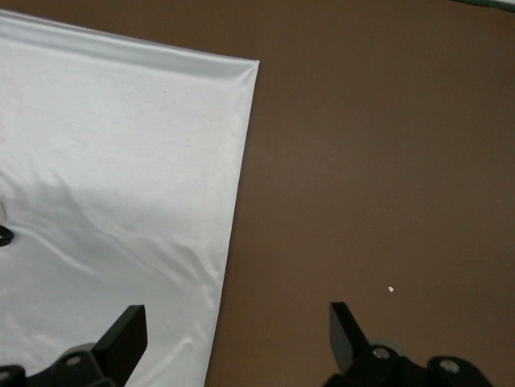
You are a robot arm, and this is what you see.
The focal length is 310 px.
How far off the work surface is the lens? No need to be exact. Around 54cm
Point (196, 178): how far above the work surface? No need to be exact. Around 0cm
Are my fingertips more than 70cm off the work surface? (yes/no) No
